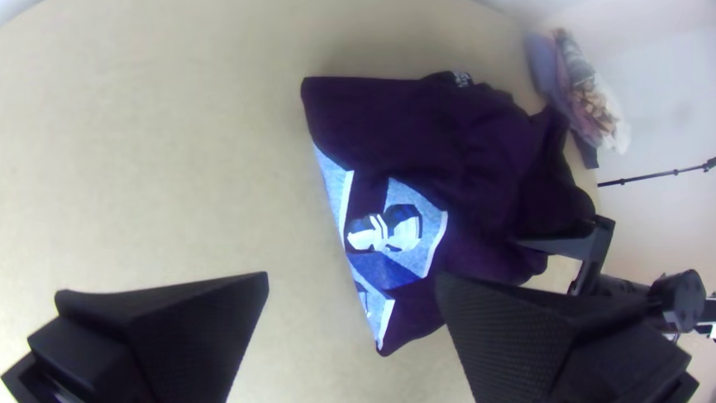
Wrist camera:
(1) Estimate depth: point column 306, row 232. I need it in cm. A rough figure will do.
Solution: 20 centimetres.
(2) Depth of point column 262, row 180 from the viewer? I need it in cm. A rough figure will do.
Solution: 19 centimetres.
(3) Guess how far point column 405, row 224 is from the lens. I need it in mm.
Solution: 170 millimetres.
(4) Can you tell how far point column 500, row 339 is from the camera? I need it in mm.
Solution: 61 millimetres.
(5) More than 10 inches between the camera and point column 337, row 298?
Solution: Nope.
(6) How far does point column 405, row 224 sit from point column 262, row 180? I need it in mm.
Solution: 99 millimetres.
